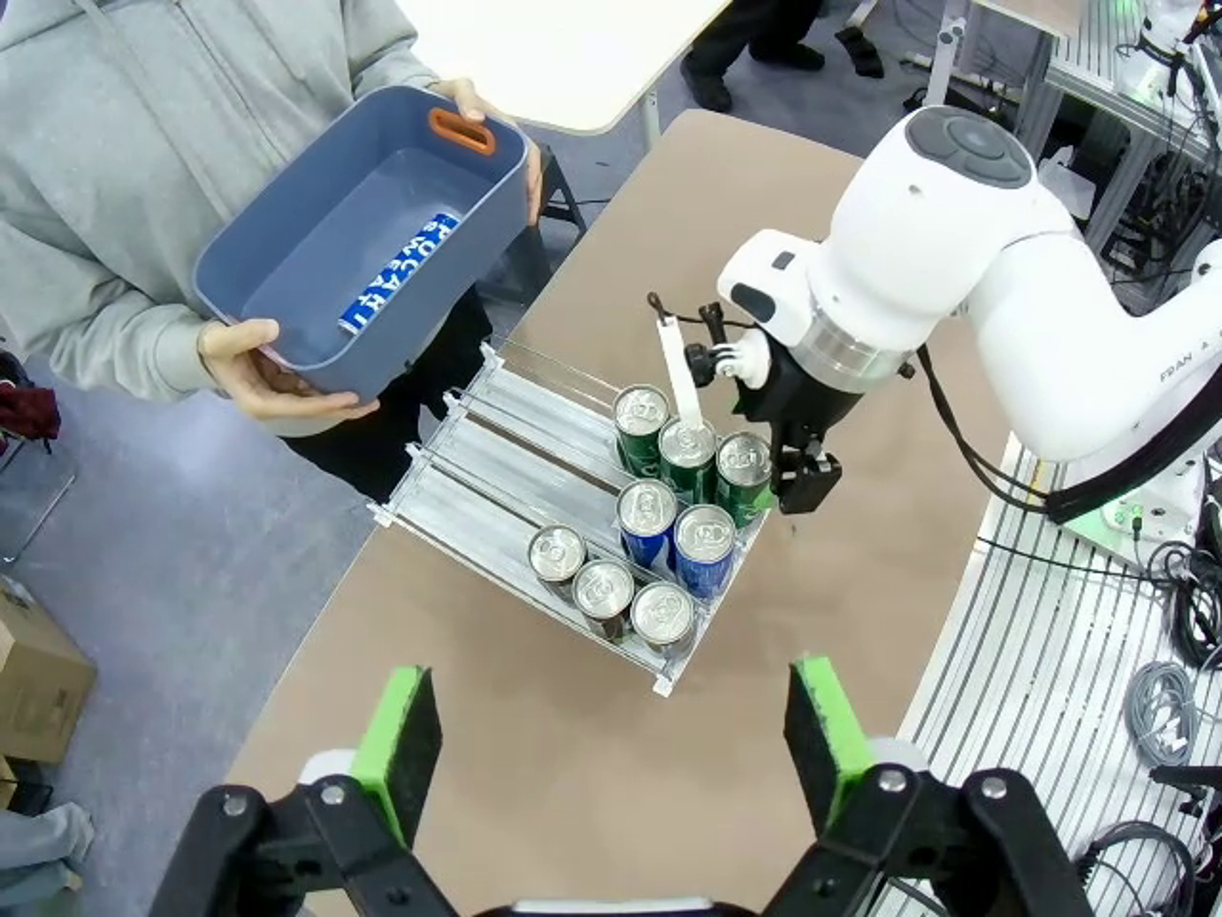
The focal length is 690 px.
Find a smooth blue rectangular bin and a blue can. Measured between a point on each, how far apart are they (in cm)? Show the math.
Smooth blue rectangular bin: pixel (401, 161), depth ≈ 65.2 cm
Blue can: pixel (707, 530), depth ≈ 56.0 cm
Offset across the image ≈ 47.7 cm
Depth offset = 65.2 - 56.0 = 9.2 cm
Distance = sqrt(offset across the image^2 + depth offset^2) = sqrt(47.7^2 + 9.2^2) = 48.6 cm
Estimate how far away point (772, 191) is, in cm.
88.9
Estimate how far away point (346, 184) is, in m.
0.627
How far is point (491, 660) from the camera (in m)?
0.679
